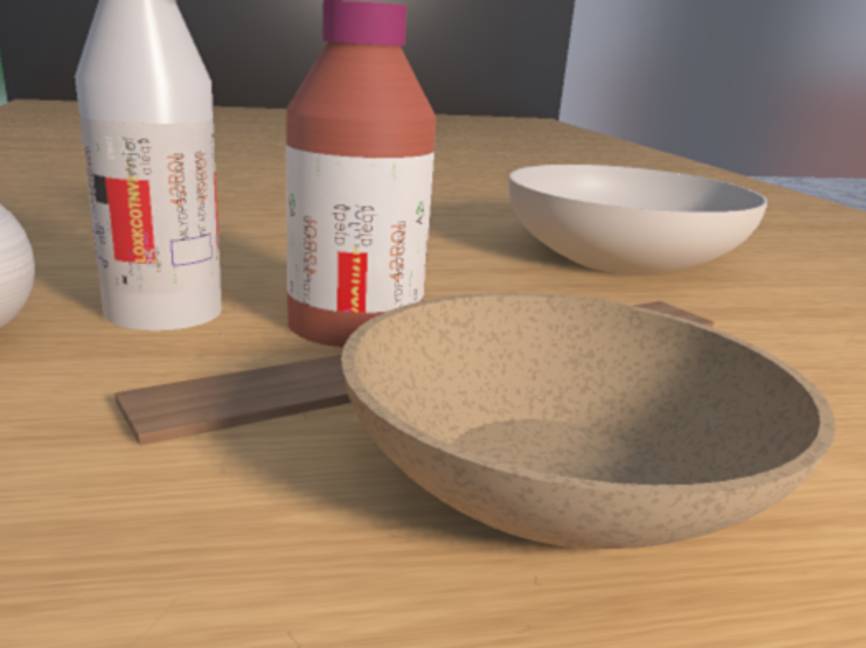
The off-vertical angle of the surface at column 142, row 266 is 0 deg.
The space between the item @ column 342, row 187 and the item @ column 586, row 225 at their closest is 9.8 centimeters.
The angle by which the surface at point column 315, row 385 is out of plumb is 90 deg.
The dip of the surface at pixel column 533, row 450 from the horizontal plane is 0 deg.
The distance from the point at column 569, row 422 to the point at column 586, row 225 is 16.6 centimeters.
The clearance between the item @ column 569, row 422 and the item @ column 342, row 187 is 4.4 centimeters.
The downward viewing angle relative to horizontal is 20 deg.
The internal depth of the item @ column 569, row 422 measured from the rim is 3.3 centimeters.
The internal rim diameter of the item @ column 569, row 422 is 11.8 centimeters.
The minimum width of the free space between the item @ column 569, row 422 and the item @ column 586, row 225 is 12.9 centimeters.
